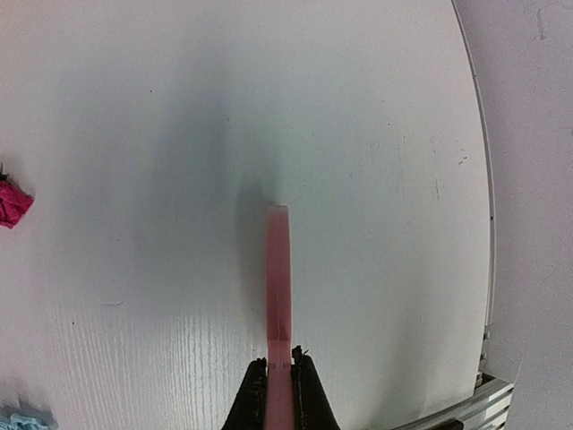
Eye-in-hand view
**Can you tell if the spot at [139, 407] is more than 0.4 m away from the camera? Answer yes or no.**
no

